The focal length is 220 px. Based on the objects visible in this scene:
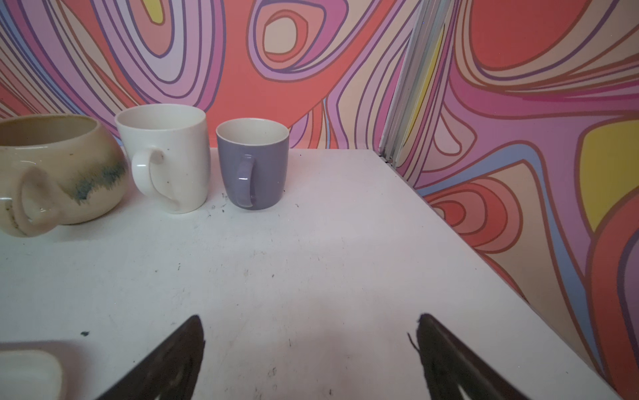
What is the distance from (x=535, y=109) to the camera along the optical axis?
0.263 meters

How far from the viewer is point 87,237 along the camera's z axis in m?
0.229

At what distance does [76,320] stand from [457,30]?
0.575 meters

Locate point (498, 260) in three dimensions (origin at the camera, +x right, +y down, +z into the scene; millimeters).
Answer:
(270, 80, 313)

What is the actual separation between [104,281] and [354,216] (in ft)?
0.881

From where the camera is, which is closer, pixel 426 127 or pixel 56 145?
pixel 56 145

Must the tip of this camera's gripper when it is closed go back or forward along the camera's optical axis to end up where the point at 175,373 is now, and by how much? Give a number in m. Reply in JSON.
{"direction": "back", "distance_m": 0.019}

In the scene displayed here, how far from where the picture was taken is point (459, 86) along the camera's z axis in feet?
1.183

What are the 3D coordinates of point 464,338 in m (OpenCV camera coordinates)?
(0.133, 0.109, 0.187)

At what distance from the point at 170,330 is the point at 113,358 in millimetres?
34

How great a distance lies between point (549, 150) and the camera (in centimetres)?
25.1

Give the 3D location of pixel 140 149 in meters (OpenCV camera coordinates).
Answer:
(-0.153, -0.044, 0.207)

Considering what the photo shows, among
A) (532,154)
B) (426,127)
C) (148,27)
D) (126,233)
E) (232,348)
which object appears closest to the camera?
(232,348)

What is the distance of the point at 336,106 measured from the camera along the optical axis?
468mm

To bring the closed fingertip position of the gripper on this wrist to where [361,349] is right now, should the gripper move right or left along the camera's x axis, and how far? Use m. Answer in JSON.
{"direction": "right", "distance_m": 0.044}

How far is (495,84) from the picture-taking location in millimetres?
306

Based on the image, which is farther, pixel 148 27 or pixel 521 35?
pixel 148 27

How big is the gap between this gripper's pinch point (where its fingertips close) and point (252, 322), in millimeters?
105

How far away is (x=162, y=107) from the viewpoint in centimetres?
25.9

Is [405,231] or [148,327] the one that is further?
[405,231]

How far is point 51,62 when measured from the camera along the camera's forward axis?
34.8 cm

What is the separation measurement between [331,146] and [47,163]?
43.4 cm

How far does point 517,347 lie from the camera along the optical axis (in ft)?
0.610

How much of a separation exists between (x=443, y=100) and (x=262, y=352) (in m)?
0.446

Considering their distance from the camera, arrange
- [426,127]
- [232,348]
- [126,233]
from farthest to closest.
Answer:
[426,127], [126,233], [232,348]

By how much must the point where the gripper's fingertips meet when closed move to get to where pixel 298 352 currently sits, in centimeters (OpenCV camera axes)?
(-0.5, 5.7, 7.3)

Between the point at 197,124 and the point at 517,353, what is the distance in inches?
13.50
